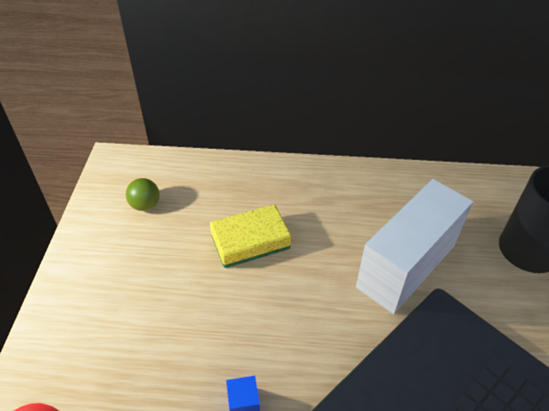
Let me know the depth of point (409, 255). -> 0.550 m.
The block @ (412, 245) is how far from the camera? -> 0.559 m.
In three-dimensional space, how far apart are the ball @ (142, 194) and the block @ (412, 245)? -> 0.331 m.
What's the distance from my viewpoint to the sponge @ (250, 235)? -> 0.635 m.
